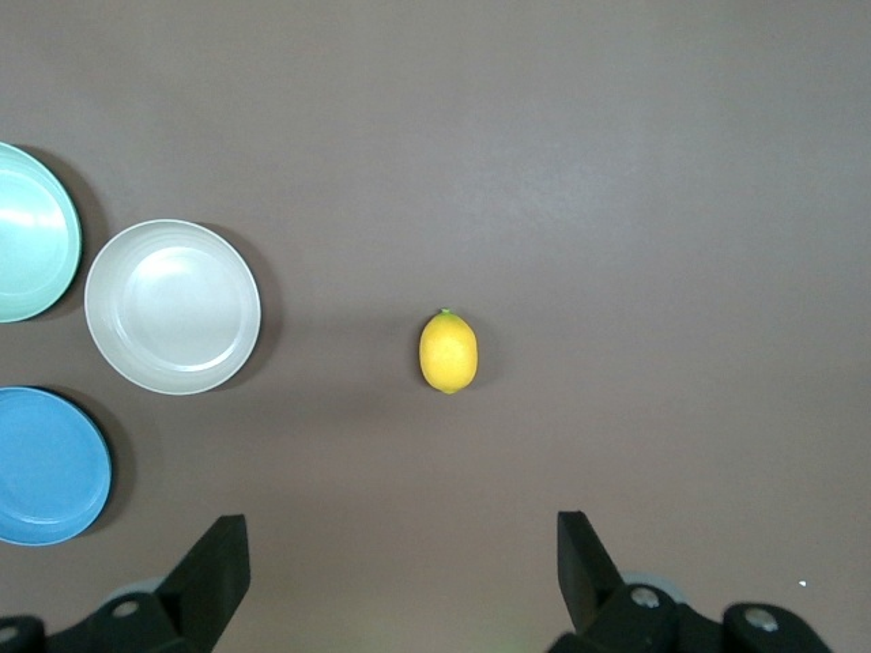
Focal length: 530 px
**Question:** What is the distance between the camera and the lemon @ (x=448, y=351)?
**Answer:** approximately 0.547 m

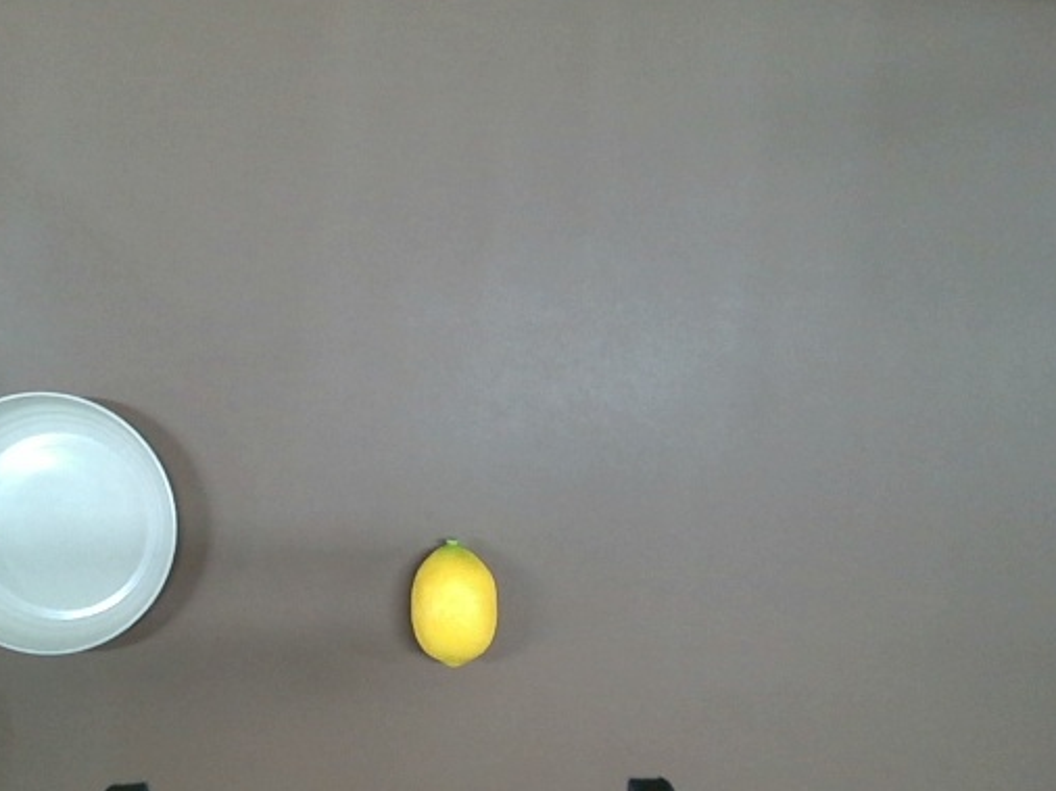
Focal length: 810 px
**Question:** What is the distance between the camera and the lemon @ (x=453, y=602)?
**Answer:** approximately 0.567 m

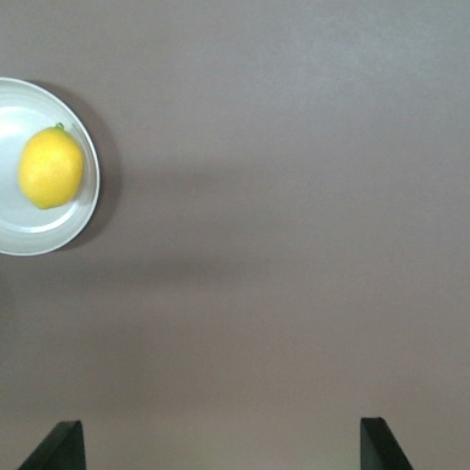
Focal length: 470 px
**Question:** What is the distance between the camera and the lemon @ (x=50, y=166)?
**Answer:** approximately 0.481 m

